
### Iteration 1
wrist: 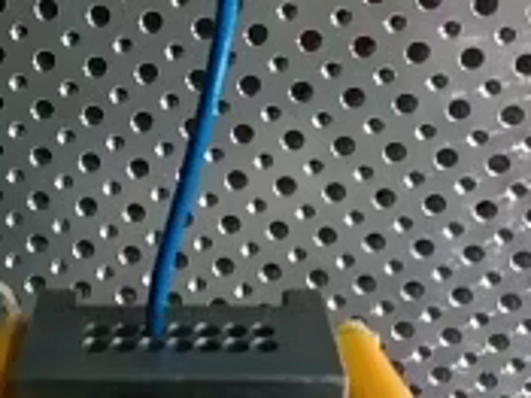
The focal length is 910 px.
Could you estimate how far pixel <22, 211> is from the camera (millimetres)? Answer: 374 millimetres

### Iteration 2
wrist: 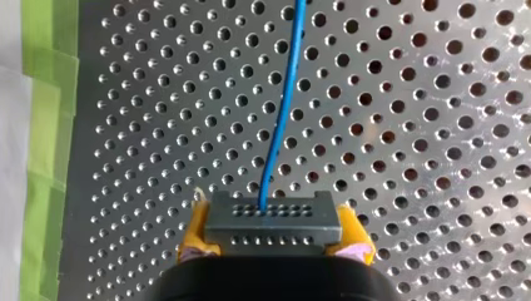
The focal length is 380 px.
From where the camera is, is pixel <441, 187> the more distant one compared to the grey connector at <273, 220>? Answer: Yes
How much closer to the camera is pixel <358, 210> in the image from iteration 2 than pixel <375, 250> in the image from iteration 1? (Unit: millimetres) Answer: 126 millimetres
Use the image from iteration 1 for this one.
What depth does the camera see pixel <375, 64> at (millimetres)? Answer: 352 millimetres

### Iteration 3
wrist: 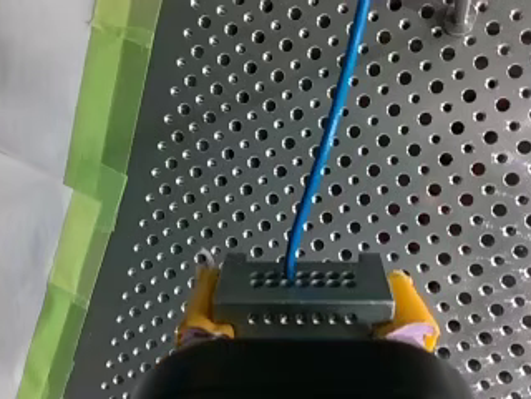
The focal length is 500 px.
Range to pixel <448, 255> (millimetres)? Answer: 312 millimetres
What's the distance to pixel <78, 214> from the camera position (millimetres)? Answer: 397 millimetres
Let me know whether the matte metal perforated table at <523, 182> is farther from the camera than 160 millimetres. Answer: Yes

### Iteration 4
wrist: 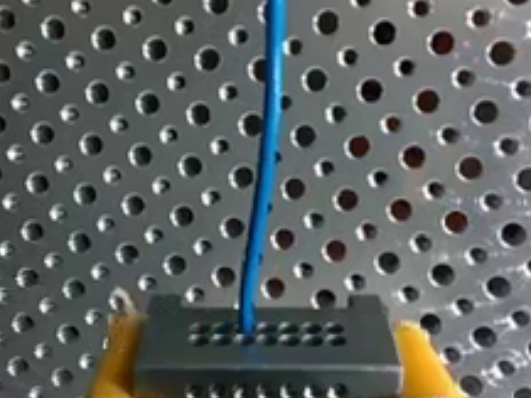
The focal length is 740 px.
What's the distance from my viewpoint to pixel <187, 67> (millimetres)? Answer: 275 millimetres
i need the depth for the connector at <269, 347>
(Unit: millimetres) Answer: 115 millimetres
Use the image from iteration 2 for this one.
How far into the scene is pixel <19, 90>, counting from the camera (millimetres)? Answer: 309 millimetres
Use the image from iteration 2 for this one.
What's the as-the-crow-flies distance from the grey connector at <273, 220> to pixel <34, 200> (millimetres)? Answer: 305 millimetres
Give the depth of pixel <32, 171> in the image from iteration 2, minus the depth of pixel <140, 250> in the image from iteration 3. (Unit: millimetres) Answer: -57 millimetres
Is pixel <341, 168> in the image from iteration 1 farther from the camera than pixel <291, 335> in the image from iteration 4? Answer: Yes
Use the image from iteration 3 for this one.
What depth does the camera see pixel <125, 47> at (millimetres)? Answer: 368 millimetres
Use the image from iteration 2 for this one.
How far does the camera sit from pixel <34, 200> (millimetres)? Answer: 336 millimetres
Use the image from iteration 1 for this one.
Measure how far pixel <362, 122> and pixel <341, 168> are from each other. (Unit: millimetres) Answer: 20 millimetres
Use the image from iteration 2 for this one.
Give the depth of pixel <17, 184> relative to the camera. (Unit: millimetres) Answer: 340 millimetres
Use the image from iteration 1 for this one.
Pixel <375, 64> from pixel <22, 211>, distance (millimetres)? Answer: 154 millimetres
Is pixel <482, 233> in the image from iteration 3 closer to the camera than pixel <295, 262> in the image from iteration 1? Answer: Yes
